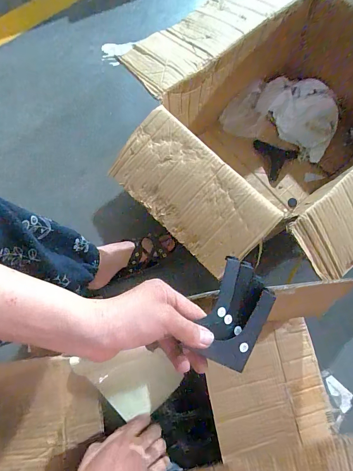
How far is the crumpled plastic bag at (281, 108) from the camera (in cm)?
85.3
